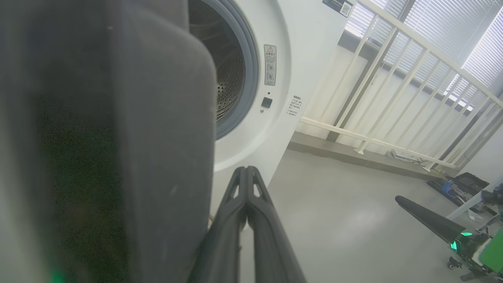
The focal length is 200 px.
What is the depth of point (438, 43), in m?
1.30
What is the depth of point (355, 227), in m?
0.88
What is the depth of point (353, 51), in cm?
124.7
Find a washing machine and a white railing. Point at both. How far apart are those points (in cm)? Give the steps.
Washing machine: pixel (269, 38), depth ≈ 38.2 cm
White railing: pixel (442, 138), depth ≈ 163.4 cm
Offset across the image ≈ 163.7 cm
Depth offset = 163.4 − 38.2 = 125.2 cm
Distance = √(offset across the image² + depth offset²) = √(163.7² + 125.2²) = 206.1 cm
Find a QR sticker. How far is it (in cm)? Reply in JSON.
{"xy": [344, 13], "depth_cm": 38.1}
